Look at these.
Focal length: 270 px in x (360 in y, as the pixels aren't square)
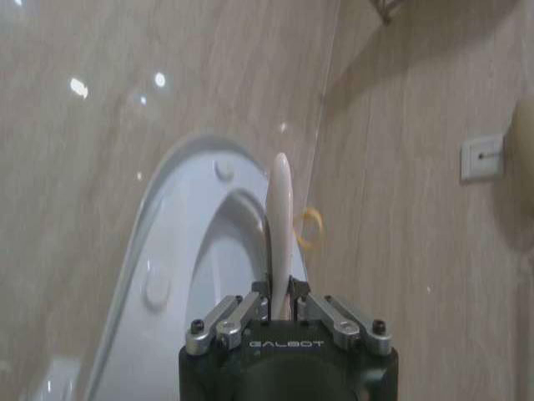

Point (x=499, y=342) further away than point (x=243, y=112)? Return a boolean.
False

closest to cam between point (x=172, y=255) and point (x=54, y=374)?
Point (x=172, y=255).

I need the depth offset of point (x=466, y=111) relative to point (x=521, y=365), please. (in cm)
Approx. 22.1 cm.

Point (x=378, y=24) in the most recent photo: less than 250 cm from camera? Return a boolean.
True

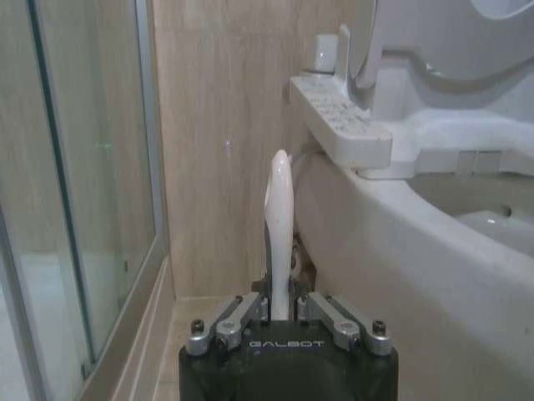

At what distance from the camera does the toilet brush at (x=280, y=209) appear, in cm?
Approx. 15.5 cm.

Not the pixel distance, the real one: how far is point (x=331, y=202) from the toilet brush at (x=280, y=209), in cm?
Approx. 31.2 cm.

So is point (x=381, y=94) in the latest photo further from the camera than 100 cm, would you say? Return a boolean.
False

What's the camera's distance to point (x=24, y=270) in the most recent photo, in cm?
Approx. 31.0 cm.

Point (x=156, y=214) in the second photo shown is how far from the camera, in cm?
Approx. 70.1 cm.

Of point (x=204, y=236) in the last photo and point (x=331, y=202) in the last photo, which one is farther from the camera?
Point (x=204, y=236) in the last photo.

